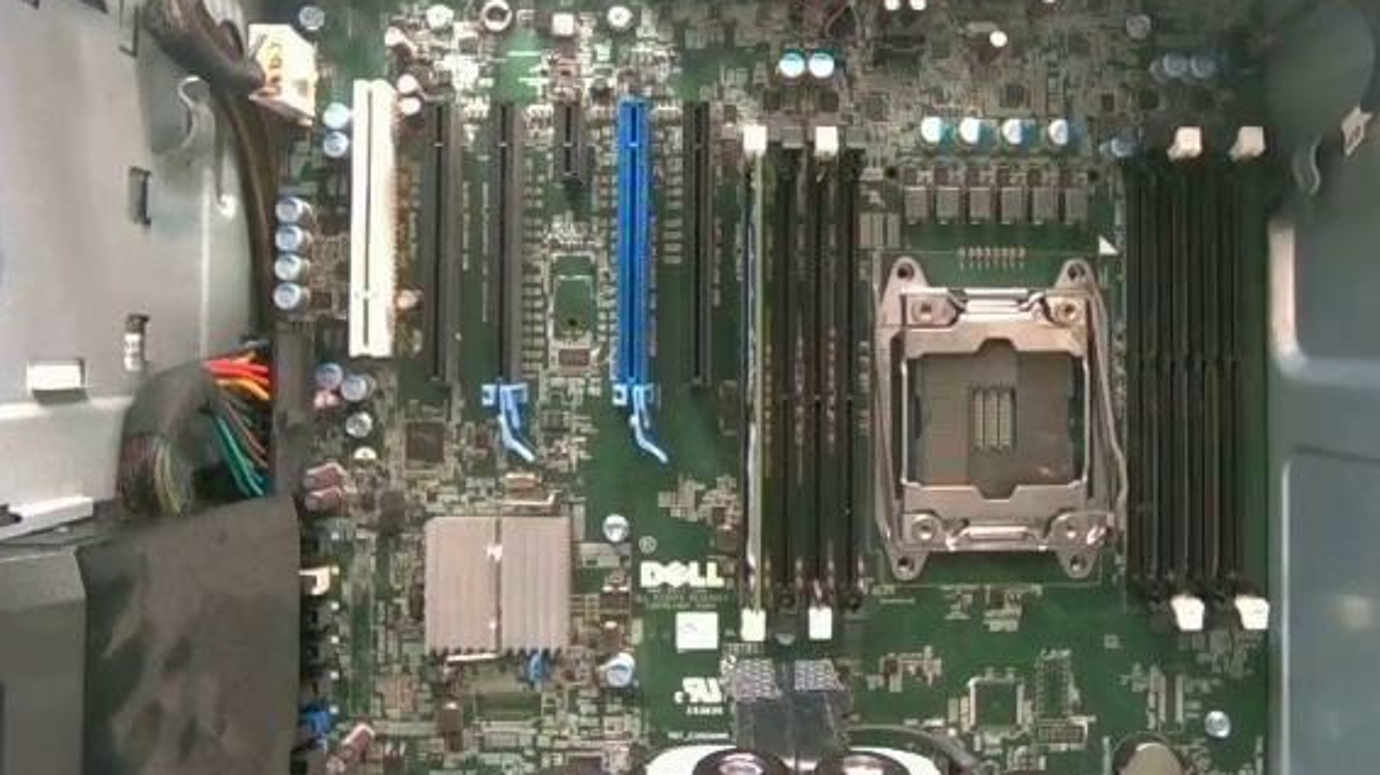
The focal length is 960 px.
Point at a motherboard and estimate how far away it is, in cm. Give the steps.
Pixel: (727, 322)
Edges: (318, 380), (1259, 371)
Size in the image = sqrt((1259 - 318)**2 + (380 - 371)**2) = 941 px
Actual size ~ 30.3 cm
Depth = focal length * actual size / size in the image = 960 * 30.3 / 941 = 30.9 cm
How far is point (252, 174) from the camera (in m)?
0.30
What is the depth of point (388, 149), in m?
0.30
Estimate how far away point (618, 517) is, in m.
0.31
